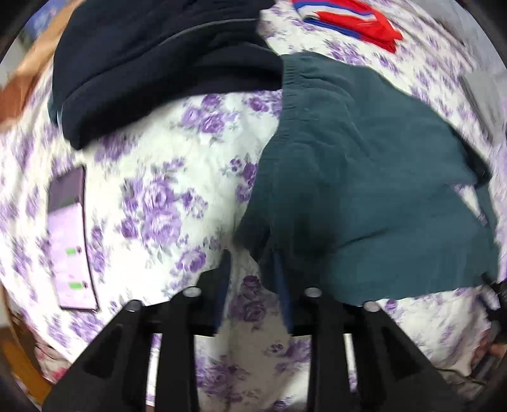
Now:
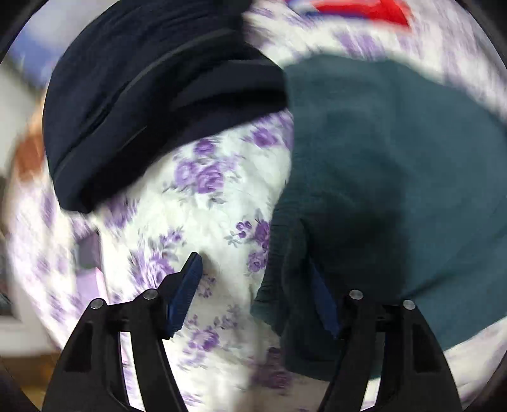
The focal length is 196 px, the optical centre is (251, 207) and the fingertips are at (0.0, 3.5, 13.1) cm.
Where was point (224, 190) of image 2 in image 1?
[224, 133]
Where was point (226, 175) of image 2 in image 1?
[227, 124]
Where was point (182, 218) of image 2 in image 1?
[186, 150]
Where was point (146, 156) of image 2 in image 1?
[154, 101]
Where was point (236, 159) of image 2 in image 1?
[236, 114]
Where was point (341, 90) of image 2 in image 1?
[323, 81]
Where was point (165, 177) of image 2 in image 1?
[173, 117]
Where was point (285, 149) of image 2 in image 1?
[273, 116]
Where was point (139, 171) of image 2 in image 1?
[144, 113]
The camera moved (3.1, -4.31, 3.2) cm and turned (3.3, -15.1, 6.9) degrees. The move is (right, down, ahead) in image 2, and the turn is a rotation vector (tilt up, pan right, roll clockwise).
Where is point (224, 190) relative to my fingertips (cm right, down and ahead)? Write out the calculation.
Match in image 1: (224, 133)
Lens distortion: too large to triangulate
Depth ~ 13.8 cm
Right of the camera = (x - centre x) * depth / focal length = (224 - 251) * 13.8 / 196 = -1.9 cm
Down from the camera = (y - centre y) * depth / focal length = (190 - 207) * 13.8 / 196 = -1.2 cm
From the fingertips = (right, down, depth) - fingertips = (-1.9, -1.2, 13.8) - (0.0, 3.5, 13.1) = (-1.9, -4.7, 0.7) cm
Between the fingers? no
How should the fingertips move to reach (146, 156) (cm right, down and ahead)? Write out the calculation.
Match in image 1: (154, 101)
Lens distortion: too large to triangulate
Depth ~ 14.0 cm
Right of the camera ~ -8.7 cm
Down from the camera ~ -4.2 cm
From the fingertips = (right, down, depth) - fingertips = (-8.7, -4.2, 14.0) - (0.0, 3.5, 13.1) = (-8.7, -7.7, 0.9) cm
Between the fingers? no
